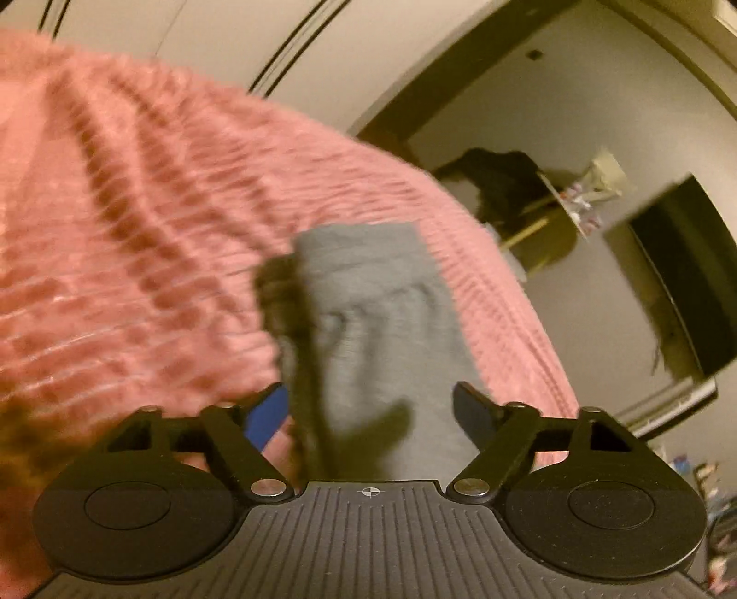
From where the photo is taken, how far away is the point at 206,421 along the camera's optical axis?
0.270 ft

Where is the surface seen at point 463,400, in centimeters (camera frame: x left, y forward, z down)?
(-3.6, 12.6, 3.8)

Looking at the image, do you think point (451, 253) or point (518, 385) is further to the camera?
point (451, 253)

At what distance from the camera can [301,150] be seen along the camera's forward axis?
33.4 centimetres

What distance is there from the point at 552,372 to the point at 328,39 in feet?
3.709

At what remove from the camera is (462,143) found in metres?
2.172

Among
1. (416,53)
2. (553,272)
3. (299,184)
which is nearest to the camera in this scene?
(299,184)

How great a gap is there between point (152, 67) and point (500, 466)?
0.420 m

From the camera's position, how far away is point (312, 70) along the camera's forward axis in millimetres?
965

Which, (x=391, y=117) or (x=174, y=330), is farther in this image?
(x=391, y=117)

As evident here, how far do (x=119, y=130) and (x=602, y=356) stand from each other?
82.37 inches

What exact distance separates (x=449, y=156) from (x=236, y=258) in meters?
2.362

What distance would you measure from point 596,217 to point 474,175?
0.698 metres

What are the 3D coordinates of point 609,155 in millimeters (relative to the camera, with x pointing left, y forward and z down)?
(-1234, 1340, -762)

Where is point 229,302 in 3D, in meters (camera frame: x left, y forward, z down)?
(0.079, 0.181, 0.000)

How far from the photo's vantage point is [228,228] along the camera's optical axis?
20.7 cm

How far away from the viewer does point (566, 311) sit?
1.744m

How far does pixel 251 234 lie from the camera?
0.717ft

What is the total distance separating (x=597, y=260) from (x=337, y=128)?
5.028ft

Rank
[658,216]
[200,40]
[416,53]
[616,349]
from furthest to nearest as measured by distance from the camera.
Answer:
[616,349] → [658,216] → [416,53] → [200,40]

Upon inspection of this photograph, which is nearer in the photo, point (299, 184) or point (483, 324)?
point (299, 184)

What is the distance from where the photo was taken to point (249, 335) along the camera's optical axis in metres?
0.181

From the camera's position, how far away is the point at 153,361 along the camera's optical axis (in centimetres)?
13.5
